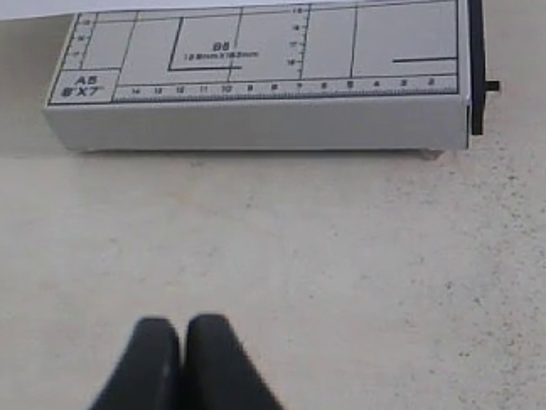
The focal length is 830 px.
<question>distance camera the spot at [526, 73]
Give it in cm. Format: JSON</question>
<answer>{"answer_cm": 36.6}</answer>
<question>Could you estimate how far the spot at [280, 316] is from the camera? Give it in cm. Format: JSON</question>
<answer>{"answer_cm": 32.2}</answer>
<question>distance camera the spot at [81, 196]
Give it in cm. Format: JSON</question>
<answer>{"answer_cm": 37.1}</answer>
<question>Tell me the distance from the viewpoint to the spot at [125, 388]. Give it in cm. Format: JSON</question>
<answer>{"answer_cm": 9.4}</answer>
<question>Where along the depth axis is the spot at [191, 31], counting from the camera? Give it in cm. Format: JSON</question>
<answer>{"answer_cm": 36.4}</answer>
